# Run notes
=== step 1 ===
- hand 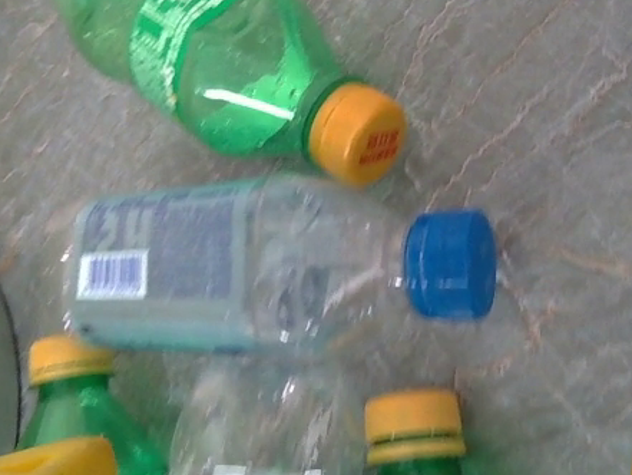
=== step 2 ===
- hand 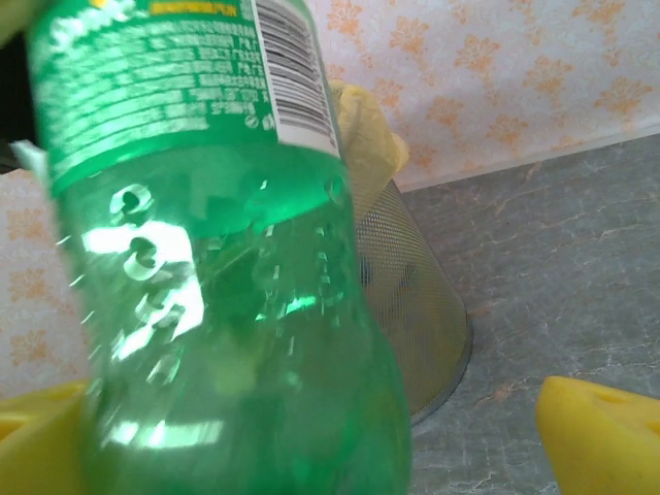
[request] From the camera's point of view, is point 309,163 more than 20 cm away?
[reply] No.
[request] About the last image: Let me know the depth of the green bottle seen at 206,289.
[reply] 6.5 cm.
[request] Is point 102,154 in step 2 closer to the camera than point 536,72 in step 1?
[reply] Yes.
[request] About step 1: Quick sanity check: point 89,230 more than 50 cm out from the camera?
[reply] No.
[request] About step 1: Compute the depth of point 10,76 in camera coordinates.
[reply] 35.3 cm.
